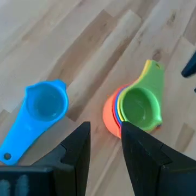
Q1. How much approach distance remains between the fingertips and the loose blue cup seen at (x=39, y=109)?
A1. 157 millimetres

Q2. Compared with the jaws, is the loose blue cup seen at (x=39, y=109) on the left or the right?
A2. Left

